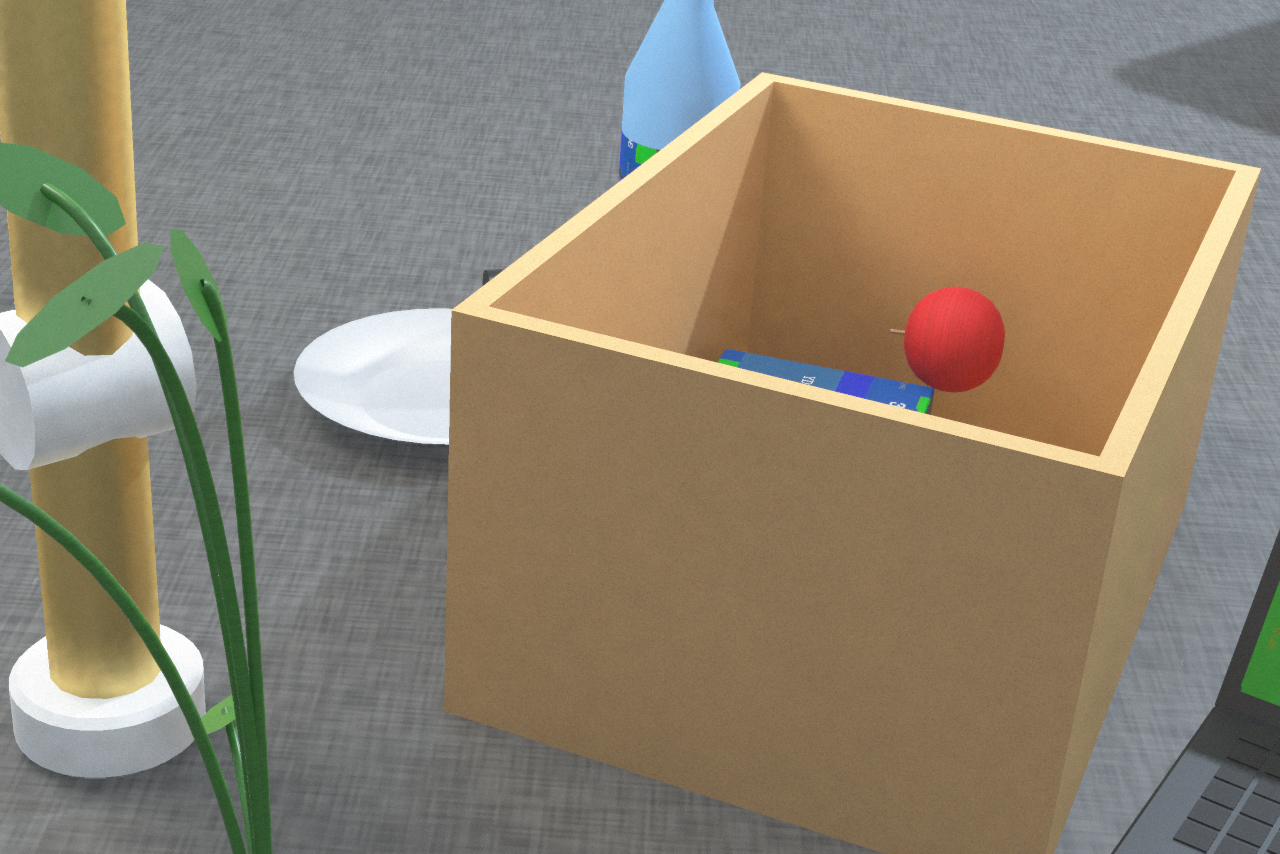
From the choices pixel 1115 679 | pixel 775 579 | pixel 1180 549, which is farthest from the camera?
pixel 1180 549

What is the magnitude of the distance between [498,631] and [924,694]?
0.210 meters

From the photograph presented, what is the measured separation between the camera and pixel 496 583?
3.024 feet

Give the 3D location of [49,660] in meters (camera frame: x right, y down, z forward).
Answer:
(-0.276, 0.109, 0.910)

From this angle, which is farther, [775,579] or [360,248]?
[360,248]

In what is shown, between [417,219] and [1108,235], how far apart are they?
1.948 ft

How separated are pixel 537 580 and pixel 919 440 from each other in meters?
0.208

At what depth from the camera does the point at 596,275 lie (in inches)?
38.79

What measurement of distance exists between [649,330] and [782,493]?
0.263 m

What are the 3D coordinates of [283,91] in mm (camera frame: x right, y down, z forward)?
(-323, -304, 1768)

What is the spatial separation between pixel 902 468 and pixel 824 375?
34.7cm

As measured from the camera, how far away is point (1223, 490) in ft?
4.002

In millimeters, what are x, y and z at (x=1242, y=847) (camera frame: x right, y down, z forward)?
(277, 193, 896)

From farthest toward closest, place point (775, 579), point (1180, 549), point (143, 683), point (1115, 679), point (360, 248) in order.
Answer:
point (360, 248)
point (1180, 549)
point (1115, 679)
point (143, 683)
point (775, 579)

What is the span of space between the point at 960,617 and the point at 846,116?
436mm

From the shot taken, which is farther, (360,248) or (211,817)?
(360,248)

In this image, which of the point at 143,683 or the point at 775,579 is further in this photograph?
the point at 143,683

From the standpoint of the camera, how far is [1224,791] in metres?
0.931

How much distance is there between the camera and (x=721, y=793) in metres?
0.920

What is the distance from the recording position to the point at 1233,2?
7.357 ft

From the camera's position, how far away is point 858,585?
2.757 ft

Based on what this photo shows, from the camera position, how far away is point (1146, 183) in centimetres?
111.4

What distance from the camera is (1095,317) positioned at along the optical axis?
1.161m
